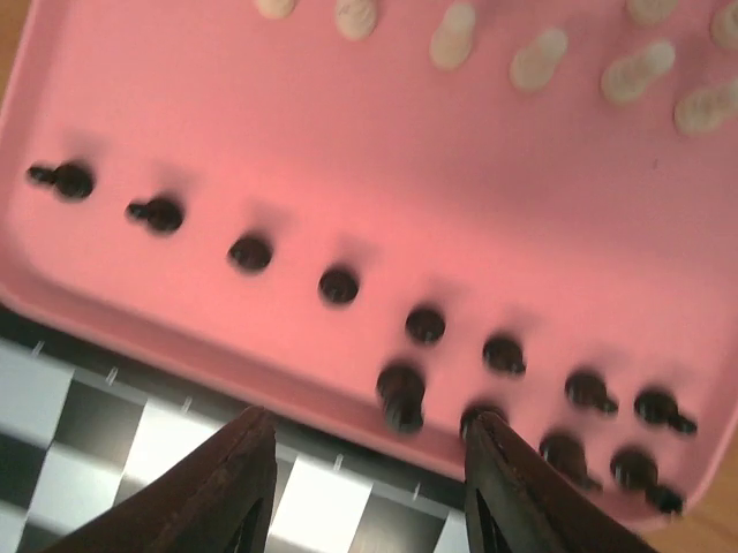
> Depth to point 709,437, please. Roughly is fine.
Point 709,437 sits about 175 millimeters away.
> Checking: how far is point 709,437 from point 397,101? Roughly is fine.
I'd say 180 millimeters.
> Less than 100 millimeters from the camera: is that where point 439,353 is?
No
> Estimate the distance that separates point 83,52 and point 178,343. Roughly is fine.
The distance is about 124 millimeters.
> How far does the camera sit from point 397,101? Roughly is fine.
It's about 178 millimeters away.
